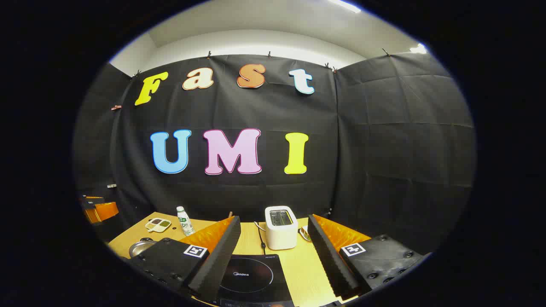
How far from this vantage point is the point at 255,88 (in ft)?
2.85

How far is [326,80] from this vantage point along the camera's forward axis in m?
1.03

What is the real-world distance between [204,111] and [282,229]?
0.89 metres

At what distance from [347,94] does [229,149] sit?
107.0cm

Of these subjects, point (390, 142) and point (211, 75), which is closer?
point (390, 142)

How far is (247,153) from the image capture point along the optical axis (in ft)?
2.81

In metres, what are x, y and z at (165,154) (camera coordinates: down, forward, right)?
(-0.023, 0.718, -0.736)

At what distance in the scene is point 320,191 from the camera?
3.231 ft

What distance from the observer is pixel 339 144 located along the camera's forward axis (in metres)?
1.00

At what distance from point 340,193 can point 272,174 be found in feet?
1.86

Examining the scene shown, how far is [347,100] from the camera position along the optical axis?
93.7 cm

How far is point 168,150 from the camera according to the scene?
28.51 inches

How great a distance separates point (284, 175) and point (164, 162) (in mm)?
853

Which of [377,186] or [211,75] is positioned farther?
[211,75]

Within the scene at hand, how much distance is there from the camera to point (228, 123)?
82.4cm

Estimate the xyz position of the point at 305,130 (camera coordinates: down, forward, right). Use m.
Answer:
(-0.218, 0.951, 0.229)

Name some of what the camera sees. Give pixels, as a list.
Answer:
- pot [140,247]
- cooktop [250,277]
